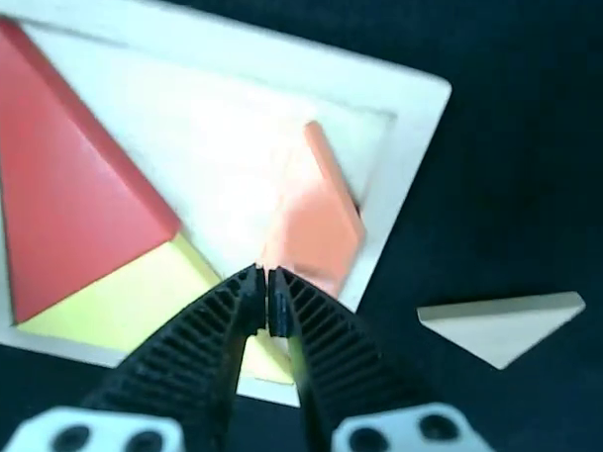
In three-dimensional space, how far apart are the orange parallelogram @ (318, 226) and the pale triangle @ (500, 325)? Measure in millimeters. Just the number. 72
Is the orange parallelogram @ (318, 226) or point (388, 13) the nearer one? point (388, 13)
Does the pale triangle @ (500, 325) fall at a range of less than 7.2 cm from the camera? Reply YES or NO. NO
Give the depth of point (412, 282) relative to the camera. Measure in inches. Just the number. 5.9
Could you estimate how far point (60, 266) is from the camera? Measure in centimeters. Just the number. 14.3
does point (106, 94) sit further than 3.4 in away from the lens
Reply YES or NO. YES
